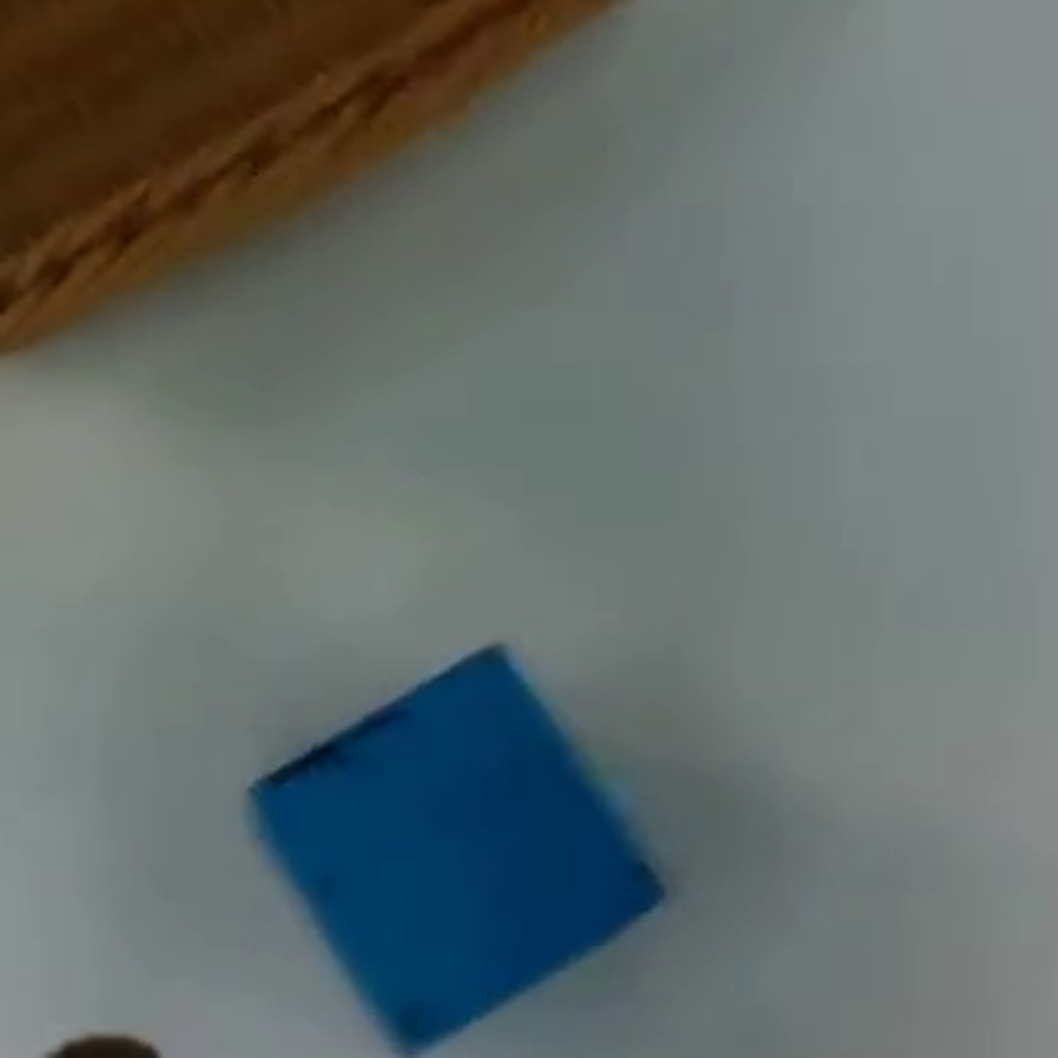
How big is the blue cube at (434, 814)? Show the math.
Physical span ~ 5.0 cm
Edge pixels: (372, 714), (538, 980)
Span in pixels = sqrt((538 - 372)**2 + (980 - 714)**2) = 314 px
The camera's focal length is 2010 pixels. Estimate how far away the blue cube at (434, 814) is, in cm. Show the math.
Depth = focal length * physical span / span in pixels = 2010 * 5.0 / 314 = 32.0 cm
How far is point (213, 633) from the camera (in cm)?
38.4
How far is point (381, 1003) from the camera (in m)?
0.32
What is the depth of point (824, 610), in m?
0.38
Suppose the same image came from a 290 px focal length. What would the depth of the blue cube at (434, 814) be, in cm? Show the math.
Depth = focal length * physical span / span in pixels = 290 * 5.0 / 314 = 4.6 cm
